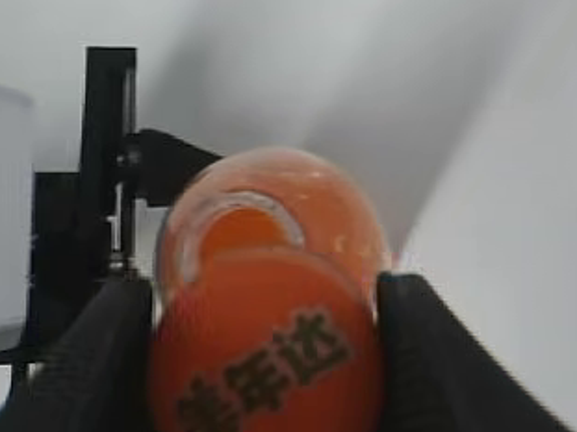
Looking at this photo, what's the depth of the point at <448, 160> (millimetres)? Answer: about 411mm
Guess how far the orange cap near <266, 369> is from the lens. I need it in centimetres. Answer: about 10.5cm
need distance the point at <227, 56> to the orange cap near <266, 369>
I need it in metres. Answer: about 0.338m
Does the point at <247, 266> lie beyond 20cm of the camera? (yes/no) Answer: no
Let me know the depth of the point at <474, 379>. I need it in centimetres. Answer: about 9.2cm
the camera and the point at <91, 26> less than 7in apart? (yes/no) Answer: no
